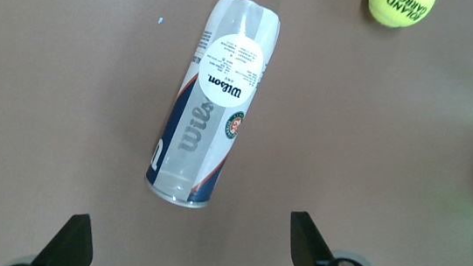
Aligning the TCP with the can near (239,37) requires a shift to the right.
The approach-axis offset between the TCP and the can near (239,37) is 17 cm.
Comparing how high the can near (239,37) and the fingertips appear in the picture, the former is higher.
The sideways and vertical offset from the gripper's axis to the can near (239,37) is 4 cm to the right and 10 cm up.
